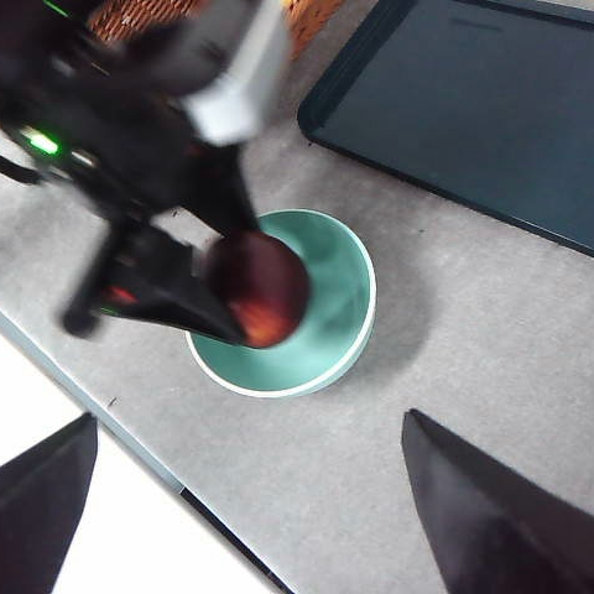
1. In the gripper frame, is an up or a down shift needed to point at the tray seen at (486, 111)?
up
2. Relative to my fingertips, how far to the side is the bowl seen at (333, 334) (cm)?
5.2 cm to the right
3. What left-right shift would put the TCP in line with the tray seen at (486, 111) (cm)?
16.1 cm to the right
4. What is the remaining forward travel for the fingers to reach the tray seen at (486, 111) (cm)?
29.6 cm
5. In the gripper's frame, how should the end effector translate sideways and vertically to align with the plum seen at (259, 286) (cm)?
0.4 cm to the right / 2.1 cm down
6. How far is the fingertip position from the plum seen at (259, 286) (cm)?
14.8 cm
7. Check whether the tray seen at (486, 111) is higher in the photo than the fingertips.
yes
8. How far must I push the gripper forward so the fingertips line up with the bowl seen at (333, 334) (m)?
0.212 m
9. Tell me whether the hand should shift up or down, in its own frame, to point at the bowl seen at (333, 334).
down
